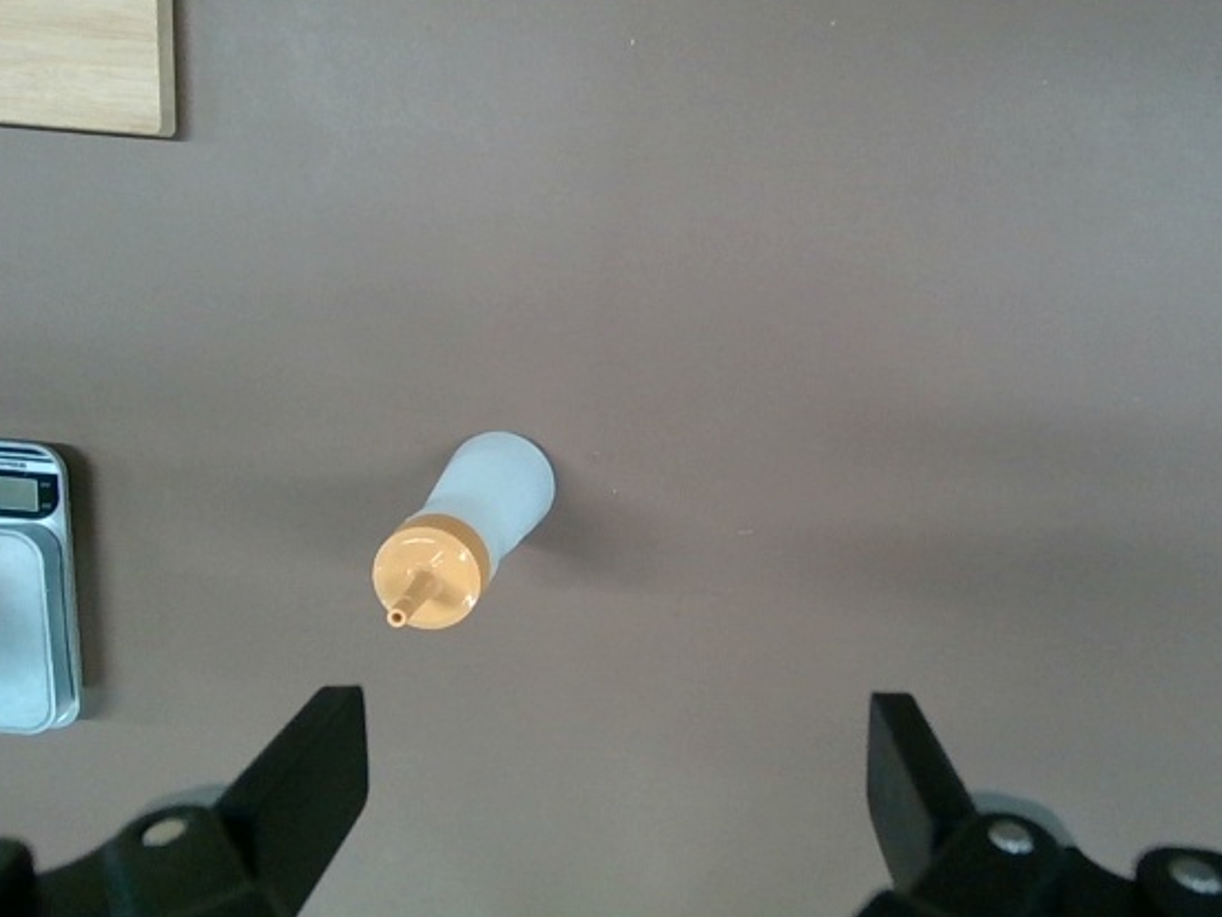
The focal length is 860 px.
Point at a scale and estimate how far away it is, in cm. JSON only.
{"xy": [23, 627], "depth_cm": 55.8}
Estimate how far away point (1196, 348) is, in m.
0.530
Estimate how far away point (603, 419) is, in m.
0.552
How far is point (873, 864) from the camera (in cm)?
61.2
